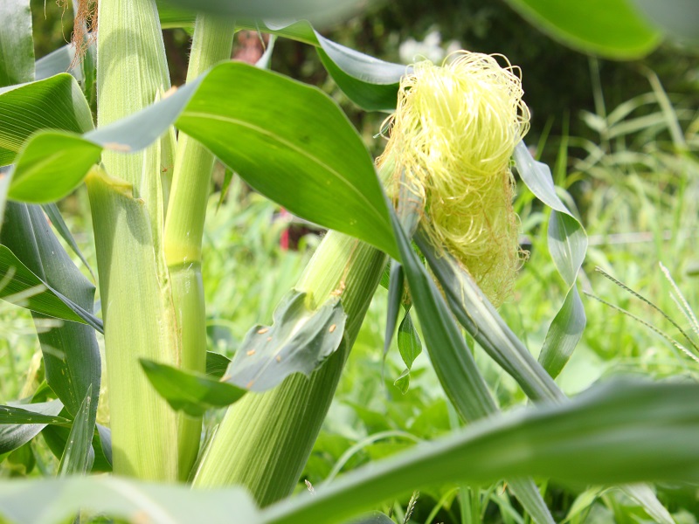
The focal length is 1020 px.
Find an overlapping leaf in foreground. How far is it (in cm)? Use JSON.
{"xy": [258, 356], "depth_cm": 49.2}
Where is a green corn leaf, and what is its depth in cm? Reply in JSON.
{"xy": [256, 149], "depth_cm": 48.3}
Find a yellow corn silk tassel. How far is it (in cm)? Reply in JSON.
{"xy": [463, 161], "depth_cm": 54.1}
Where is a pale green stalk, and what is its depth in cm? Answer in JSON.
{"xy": [191, 228], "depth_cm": 54.4}
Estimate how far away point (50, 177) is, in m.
0.433
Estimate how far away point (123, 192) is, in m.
0.552
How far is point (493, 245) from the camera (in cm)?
57.3
